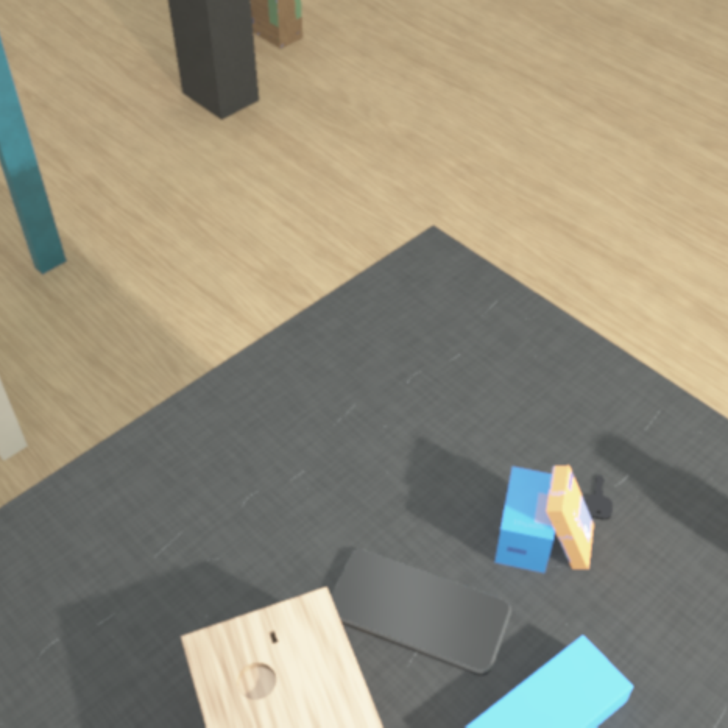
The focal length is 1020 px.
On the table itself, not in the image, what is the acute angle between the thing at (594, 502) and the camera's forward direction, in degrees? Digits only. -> 12
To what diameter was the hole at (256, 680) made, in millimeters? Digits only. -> 29
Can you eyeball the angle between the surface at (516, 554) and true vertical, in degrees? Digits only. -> 0
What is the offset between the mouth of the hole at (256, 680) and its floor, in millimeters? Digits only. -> 8
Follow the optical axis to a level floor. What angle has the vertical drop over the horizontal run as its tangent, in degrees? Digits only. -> 48
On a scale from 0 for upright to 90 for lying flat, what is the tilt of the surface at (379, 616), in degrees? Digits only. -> 90
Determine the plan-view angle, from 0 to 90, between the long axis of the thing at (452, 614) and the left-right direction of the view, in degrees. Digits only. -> 22
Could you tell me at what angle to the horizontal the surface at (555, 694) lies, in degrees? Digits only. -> 0
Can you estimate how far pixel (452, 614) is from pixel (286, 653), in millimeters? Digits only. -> 156
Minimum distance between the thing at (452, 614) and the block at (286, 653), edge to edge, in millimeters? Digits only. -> 5
